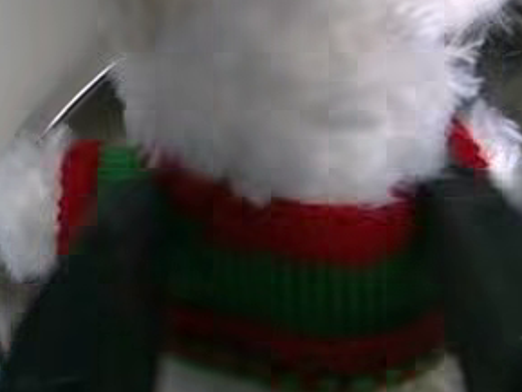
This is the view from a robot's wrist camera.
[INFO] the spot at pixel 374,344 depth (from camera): 4.2 inches.
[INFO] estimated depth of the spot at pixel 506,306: 3.2 inches.
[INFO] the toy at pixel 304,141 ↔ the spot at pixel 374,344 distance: 1.3 inches.
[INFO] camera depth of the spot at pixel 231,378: 4.7 inches.
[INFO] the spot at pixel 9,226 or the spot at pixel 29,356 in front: The spot at pixel 29,356.
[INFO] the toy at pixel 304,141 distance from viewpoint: 3.8 inches.
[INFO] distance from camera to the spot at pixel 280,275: 4.1 inches.
